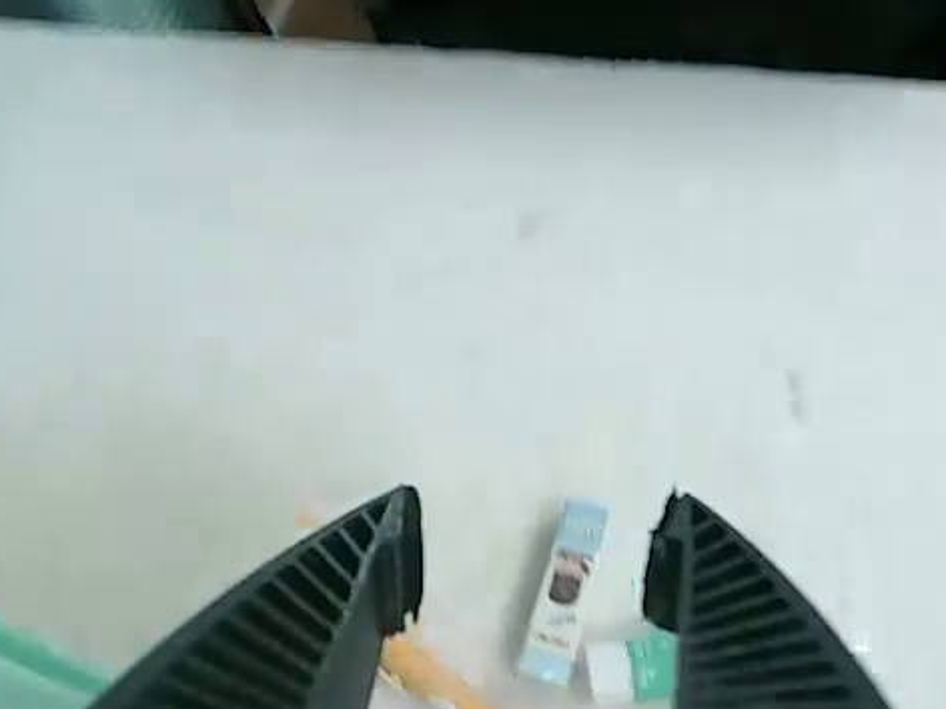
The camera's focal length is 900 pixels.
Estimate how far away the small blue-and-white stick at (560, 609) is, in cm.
30.5
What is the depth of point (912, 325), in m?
0.35
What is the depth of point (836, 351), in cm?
35.3
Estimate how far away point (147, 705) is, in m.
0.09
